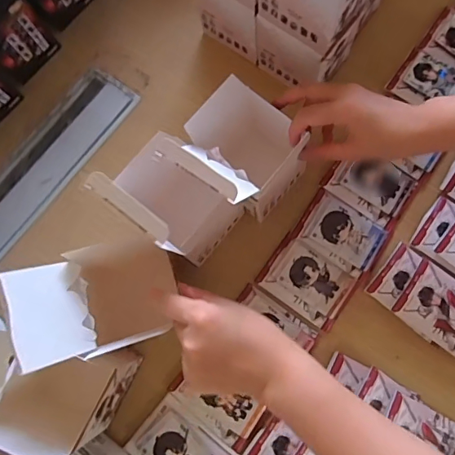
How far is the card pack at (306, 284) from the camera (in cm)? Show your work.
Edges: (271, 259), (342, 306)
Real size ≈ 9.7 cm
Size in pixels = √((342 − 271)² + (306 − 259)²) = 85 px
Focal length ≈ 460 px
Depth = focal length × real size ÷ size in pixels = 460 × 9.7 ÷ 85 = 52.5 cm
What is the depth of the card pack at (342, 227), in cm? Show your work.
Edges: (308, 211), (377, 256)
Real size ≈ 9.6 cm
Size in pixels = √((377 − 308)² + (256 − 211)²) = 82 px
Depth = focal length × real size ÷ size in pixels = 460 × 9.6 ÷ 82 = 53.9 cm
